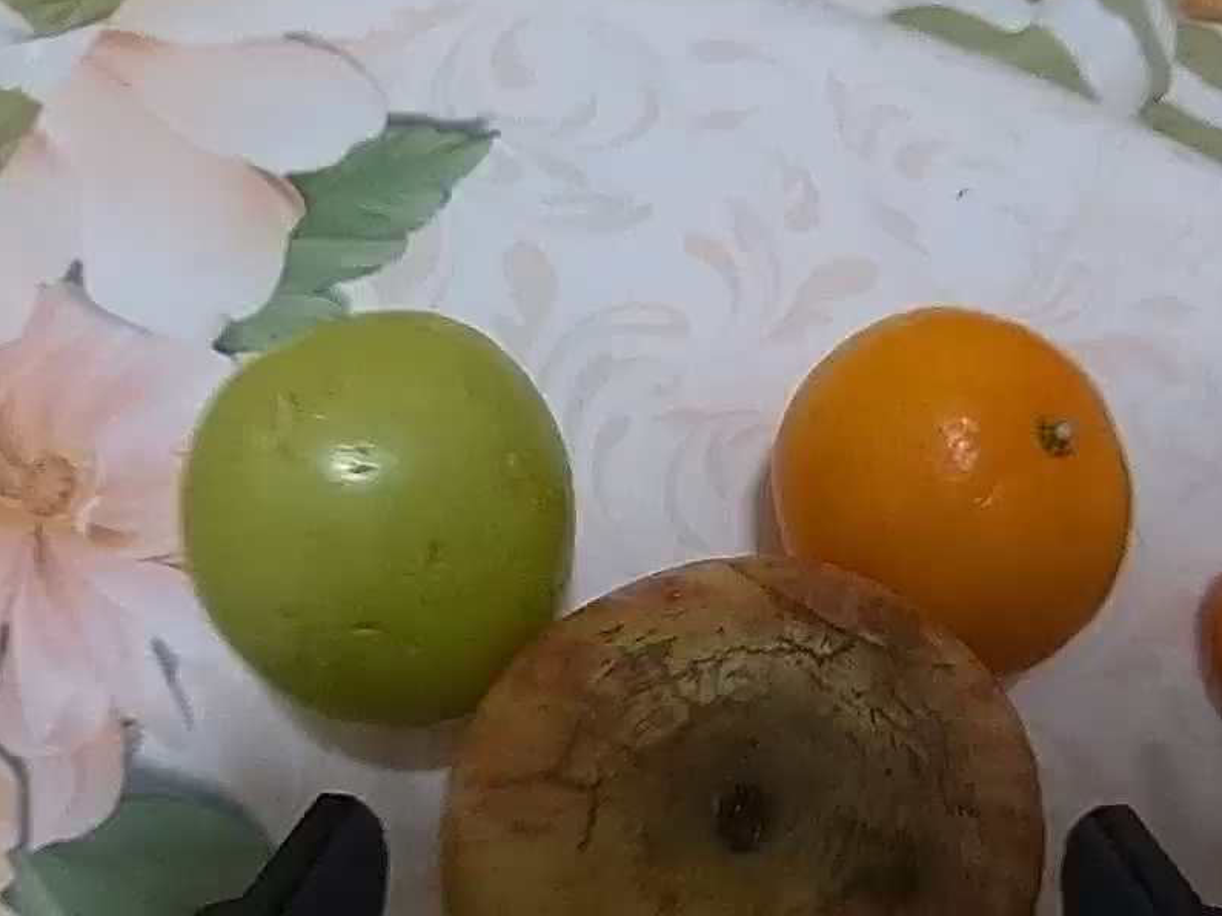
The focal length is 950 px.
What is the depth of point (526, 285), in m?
0.168
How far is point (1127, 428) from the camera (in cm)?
19.4
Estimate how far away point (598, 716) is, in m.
0.095
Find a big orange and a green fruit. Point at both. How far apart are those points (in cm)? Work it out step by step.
Big orange: at (952, 461), depth ≈ 12.5 cm
Green fruit: at (380, 483), depth ≈ 10.3 cm
Offset across the image ≈ 7.0 cm
Depth offset = 12.5 − 10.3 = 2.2 cm
Distance = √(offset across the image² + depth offset²) = √(7.0² + 2.2²) = 7.3 cm
